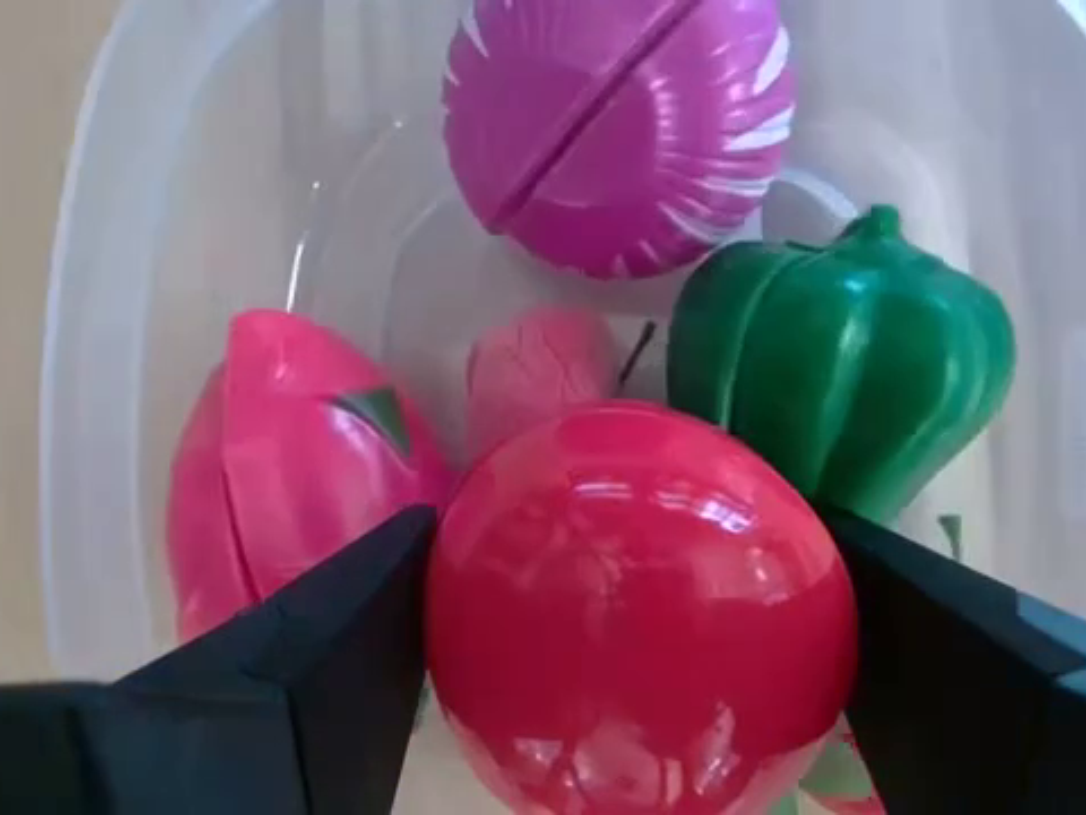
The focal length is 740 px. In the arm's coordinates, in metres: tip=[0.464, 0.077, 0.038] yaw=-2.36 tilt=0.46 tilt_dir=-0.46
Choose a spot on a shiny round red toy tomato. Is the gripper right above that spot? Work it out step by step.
Shiny round red toy tomato: at (636, 598)
Where the gripper would land: (621, 538)
Error right in the picture ≈ 0.004 m
Error up in the picture ≈ -0.004 m
Picture right, in the arm's axes = (cos(yaw), sin(yaw)) = (cos(-2.36), sin(-2.36)) = (-0.710, -0.704)
Picture up, in the arm's axes = (-sin(yaw), cos(yaw)) = (0.704, -0.710)
Move = error right × picture right + error up × picture up = 0.004 × (-0.710, -0.704) + (-0.004) × (0.704, -0.710) = (-0.006, 0.000) m
Target = tip + move = (0.464, 0.077) + (-0.006, 0.000) = (0.458, 0.077) m
Distance to move = √((-0.006)² + 0.000²) = 0.006 m
Lined up (within 0.02 m)? 0.006 < 0.02, so yes
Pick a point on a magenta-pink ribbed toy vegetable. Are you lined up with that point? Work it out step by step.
Magenta-pink ribbed toy vegetable: at (614, 123)
Where the gripper would land: (621, 538)
Error right in the picture ≈ 0.000 m
Error up in the picture ≈ 0.054 m
Picture right, in the arm's axes = (cos(yaw), sin(yaw)) = (cos(-2.36), sin(-2.36)) = (-0.710, -0.704)
Picture up, in the arm's axes = (-sin(yaw), cos(yaw)) = (0.704, -0.710)
Move = error right × picture right + error up × picture up = 0.000 × (-0.710, -0.704) + 0.054 × (0.704, -0.710) = (0.038, -0.038) m
Target = tip + move = (0.464, 0.077) + (0.038, -0.038) = (0.502, 0.039) m
Distance to move = √(0.038² + (-0.038)²) = 0.054 m
Lined up (within 0.02 m)? 0.054 ≥ 0.02, so no
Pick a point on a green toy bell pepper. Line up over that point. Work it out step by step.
Green toy bell pepper: at (851, 365)
Where the gripper would land: (621, 538)
Error right in the picture ≈ 0.030 m
Error up in the picture ≈ 0.023 m
Picture right, in the arm's axes = (cos(yaw), sin(yaw)) = (cos(-2.36), sin(-2.36)) = (-0.710, -0.704)
Picture up, in the arm's axes = (-sin(yaw), cos(yaw)) = (0.704, -0.710)
Move = error right × picture right + error up × picture up = 0.030 × (-0.710, -0.704) + 0.023 × (0.704, -0.710) = (-0.005, -0.037) m
Target = tip + move = (0.464, 0.077) + (-0.005, -0.037) = (0.459, 0.040) m
Distance to move = √((-0.005)² + (-0.037)²) = 0.037 m
Lined up before the move (within 0.02 m)? 0.037 ≥ 0.02, so no
